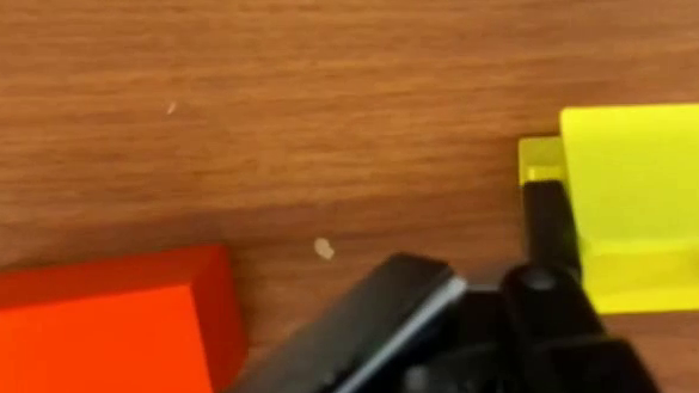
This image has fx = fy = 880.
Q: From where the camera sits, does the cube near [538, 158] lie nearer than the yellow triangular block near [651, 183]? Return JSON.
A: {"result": false}
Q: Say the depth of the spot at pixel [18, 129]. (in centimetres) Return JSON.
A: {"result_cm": 22.4}
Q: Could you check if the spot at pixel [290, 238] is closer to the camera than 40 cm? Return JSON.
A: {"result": true}
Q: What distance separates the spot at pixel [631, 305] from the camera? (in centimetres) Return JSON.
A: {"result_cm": 16.4}
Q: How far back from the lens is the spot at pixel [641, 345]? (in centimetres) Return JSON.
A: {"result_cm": 21.5}
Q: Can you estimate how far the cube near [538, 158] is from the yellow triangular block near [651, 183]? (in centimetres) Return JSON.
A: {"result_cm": 4.1}
